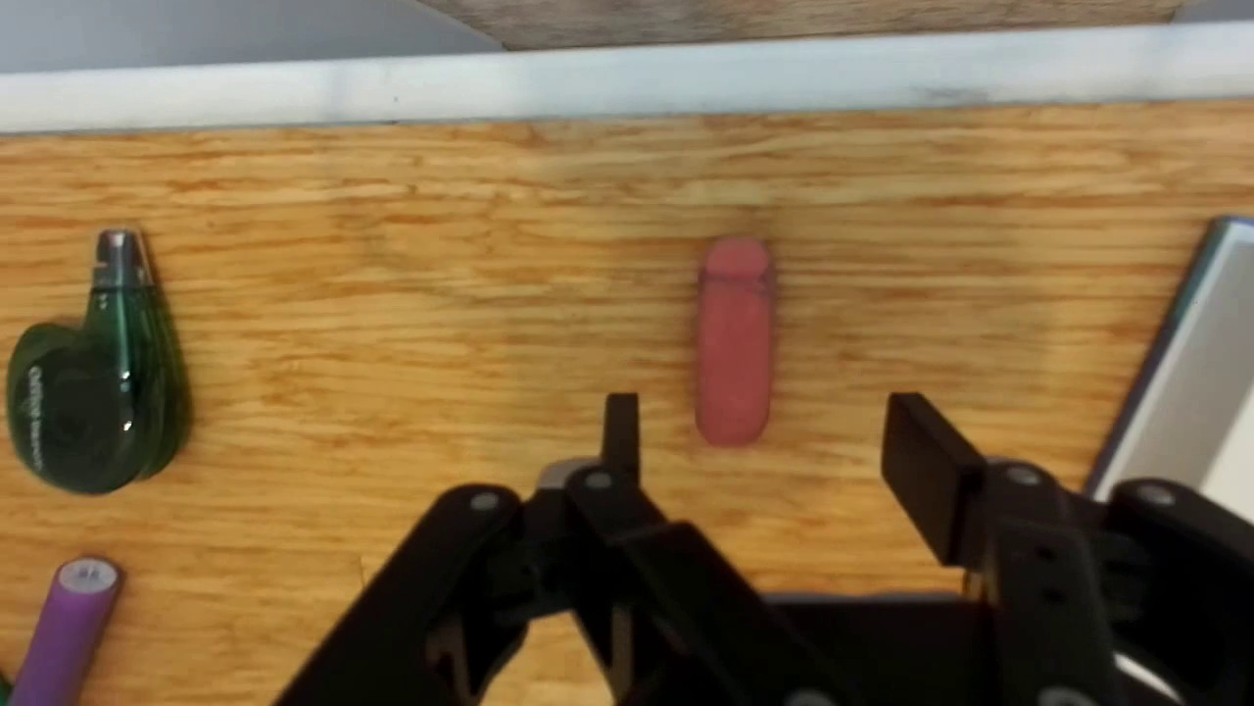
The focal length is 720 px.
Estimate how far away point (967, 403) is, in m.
0.200
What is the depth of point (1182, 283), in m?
0.183
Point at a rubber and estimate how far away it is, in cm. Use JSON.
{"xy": [736, 342], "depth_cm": 18.7}
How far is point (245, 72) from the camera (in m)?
0.206
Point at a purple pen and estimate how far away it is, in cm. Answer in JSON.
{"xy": [72, 627], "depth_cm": 25.3}
